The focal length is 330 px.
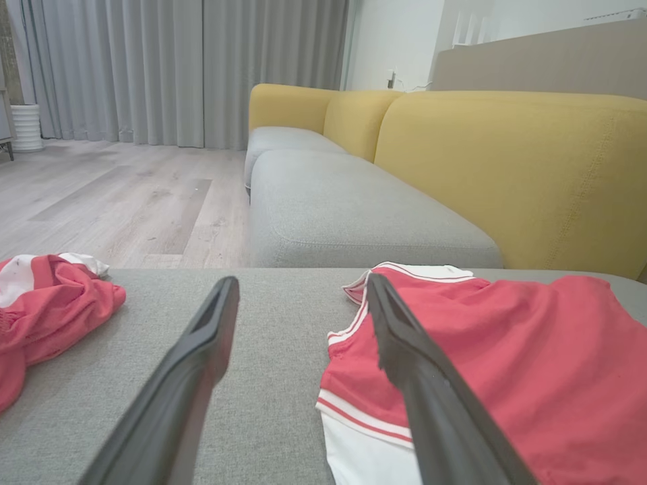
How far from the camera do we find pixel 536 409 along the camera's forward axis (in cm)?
26.8

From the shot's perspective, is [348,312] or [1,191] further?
[1,191]

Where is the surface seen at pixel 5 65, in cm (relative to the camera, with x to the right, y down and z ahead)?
(-250.2, -140.9, 236.5)

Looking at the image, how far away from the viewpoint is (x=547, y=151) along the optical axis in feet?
2.463

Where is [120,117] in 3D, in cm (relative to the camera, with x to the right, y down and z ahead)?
(-208.6, -129.5, 327.1)

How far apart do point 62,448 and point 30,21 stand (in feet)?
13.818

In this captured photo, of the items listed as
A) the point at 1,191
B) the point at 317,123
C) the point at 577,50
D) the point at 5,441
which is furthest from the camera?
the point at 317,123

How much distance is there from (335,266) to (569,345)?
1.327ft

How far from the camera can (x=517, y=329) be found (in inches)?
13.90

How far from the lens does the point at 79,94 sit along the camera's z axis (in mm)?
3107

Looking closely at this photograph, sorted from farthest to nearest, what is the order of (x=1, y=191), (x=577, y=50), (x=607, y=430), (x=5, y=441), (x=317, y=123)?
1. (x=317, y=123)
2. (x=1, y=191)
3. (x=577, y=50)
4. (x=607, y=430)
5. (x=5, y=441)

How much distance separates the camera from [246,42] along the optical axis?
328.8 centimetres

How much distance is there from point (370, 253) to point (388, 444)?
0.485 meters

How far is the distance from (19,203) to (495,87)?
88.88 inches

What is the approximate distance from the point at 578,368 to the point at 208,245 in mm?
1273

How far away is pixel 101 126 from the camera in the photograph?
3.261 m

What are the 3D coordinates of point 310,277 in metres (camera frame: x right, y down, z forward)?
(-0.019, 0.050, 0.459)

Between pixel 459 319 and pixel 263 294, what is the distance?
0.704 ft

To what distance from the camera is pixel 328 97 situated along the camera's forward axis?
2.768 metres

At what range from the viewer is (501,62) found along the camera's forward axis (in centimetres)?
134.0

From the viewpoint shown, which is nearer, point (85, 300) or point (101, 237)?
point (85, 300)

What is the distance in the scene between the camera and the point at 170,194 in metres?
1.910
